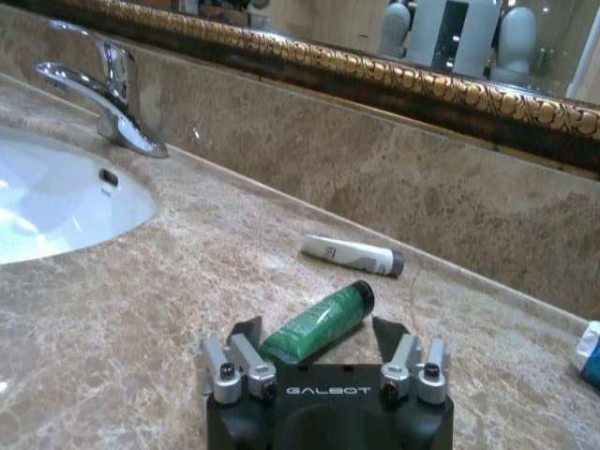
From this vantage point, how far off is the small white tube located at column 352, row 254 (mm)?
Roughly 334 mm.
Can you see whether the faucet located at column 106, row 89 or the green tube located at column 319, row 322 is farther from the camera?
My answer is the faucet.
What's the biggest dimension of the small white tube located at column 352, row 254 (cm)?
I'd put the small white tube located at column 352, row 254 at 11 cm.
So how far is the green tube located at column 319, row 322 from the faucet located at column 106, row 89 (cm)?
approx 46 cm
